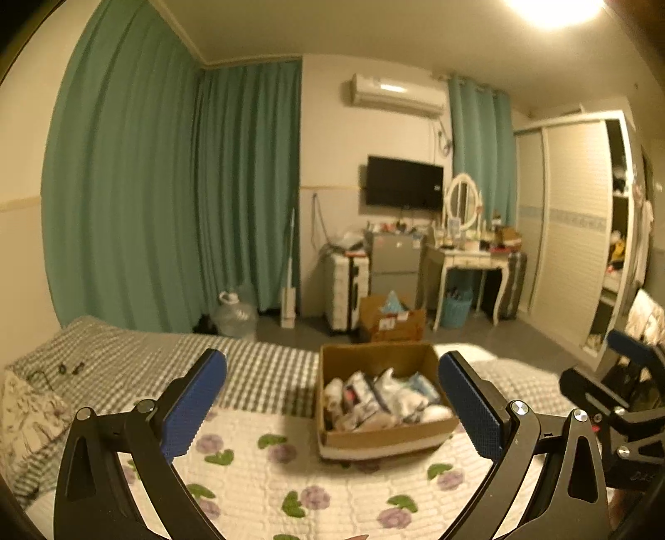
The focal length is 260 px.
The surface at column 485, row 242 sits 201.4 centimeters from the camera.
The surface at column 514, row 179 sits 205.8 centimeters from the camera.
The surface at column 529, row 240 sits 201.0 centimeters from the camera.
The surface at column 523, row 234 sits 210.8 centimeters from the camera.
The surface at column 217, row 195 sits 198.6 centimeters from the camera.
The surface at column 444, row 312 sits 204.3 centimeters from the camera.
